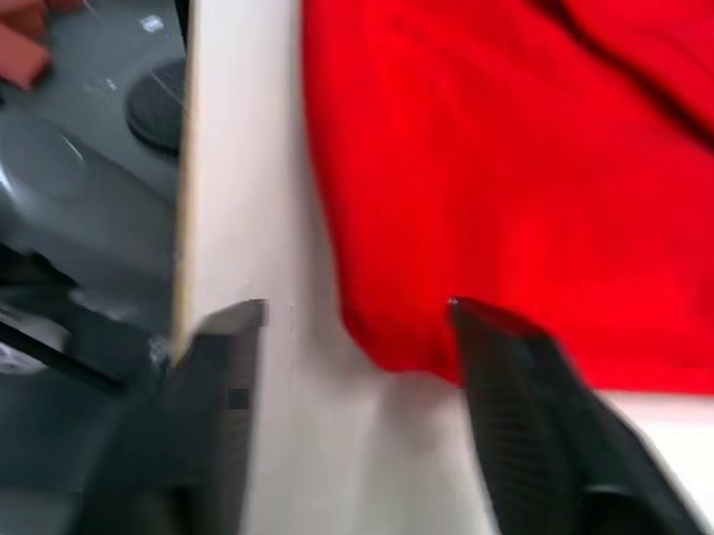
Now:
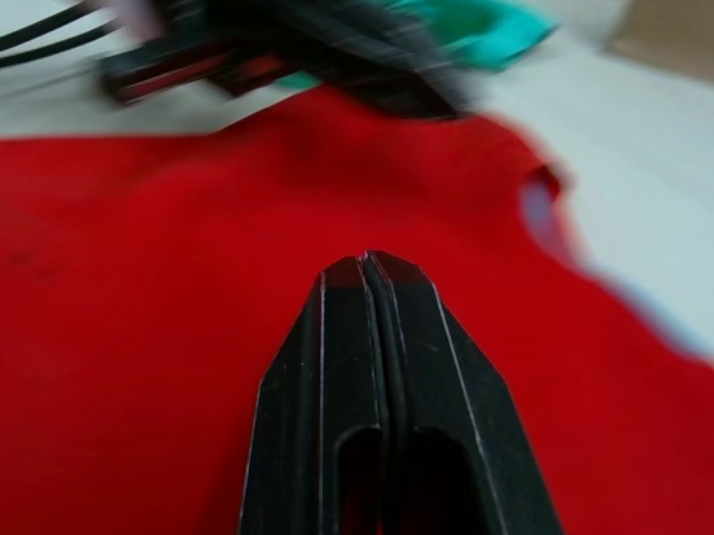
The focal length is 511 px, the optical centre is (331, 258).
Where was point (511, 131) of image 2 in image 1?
out of view
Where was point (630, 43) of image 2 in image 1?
out of view
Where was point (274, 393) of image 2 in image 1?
on the gripper
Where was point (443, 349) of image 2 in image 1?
on the gripper
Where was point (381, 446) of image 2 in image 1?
on the gripper
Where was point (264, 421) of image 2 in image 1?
on the gripper
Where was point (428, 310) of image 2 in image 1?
on the gripper
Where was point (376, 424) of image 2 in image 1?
on the gripper
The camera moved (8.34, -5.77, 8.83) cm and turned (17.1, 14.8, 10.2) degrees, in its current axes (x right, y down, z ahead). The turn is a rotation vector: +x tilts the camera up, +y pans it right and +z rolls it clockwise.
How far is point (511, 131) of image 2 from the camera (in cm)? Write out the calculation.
Same point in image 1: out of view, so can't triangulate
Estimated depth ≈ 18.4 cm
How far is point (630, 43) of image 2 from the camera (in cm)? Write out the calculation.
Same point in image 1: out of view, so can't triangulate
Estimated depth ≈ 35.0 cm
